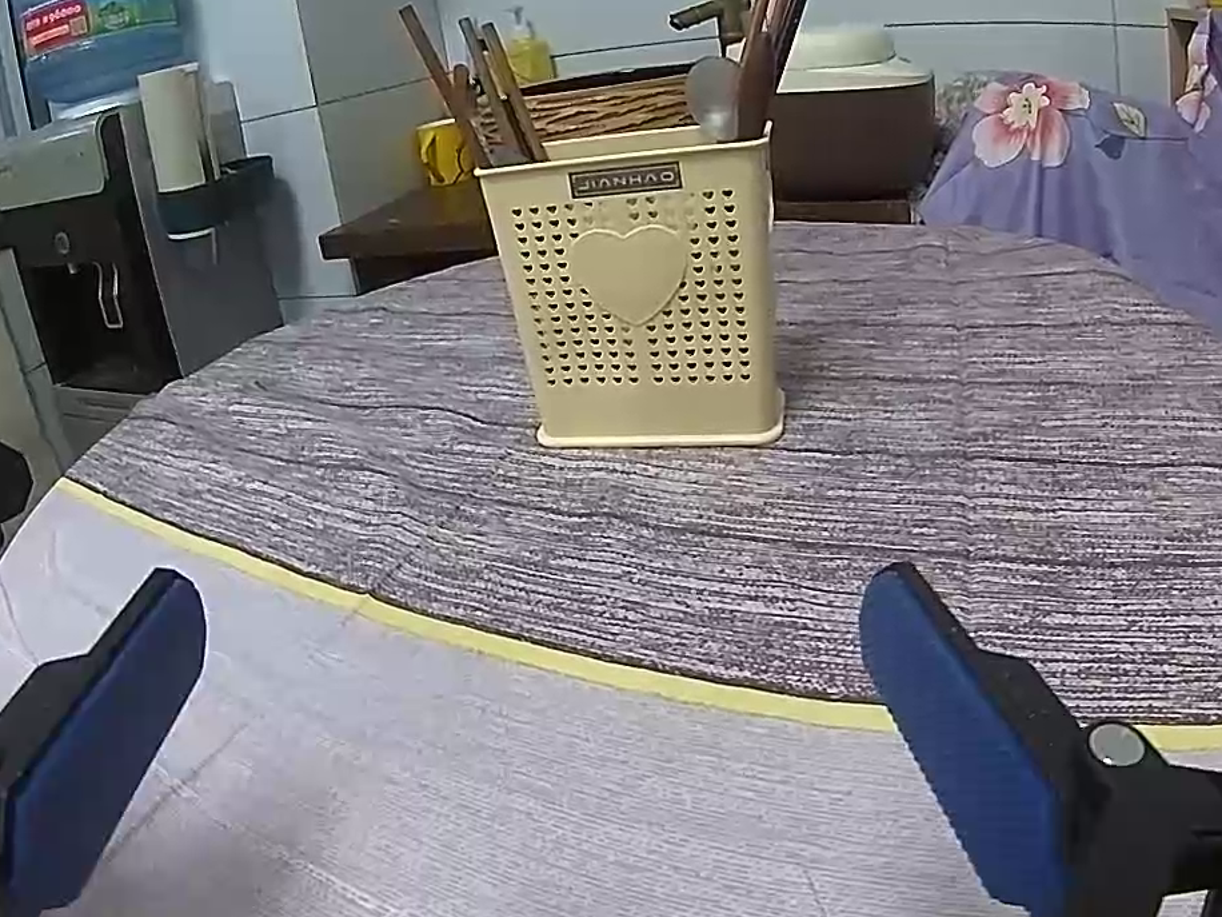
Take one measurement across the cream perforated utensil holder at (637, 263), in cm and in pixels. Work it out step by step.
Real size ≈ 13.1 cm
Opposite edges: (511, 297), (771, 283)
Size in pixels = √((771 - 511)² + (297 - 283)²) = 260 px
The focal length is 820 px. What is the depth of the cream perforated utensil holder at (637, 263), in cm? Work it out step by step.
Distance = focal length · real size / size in pixels = 820 · 13.1 / 260 = 41.3 cm
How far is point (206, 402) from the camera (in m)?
0.59
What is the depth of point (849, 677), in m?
0.25
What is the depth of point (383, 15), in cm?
129.6
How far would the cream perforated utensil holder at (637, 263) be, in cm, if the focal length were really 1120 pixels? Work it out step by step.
Distance = focal length · real size / size in pixels = 1120 · 13.1 / 260 = 56.4 cm
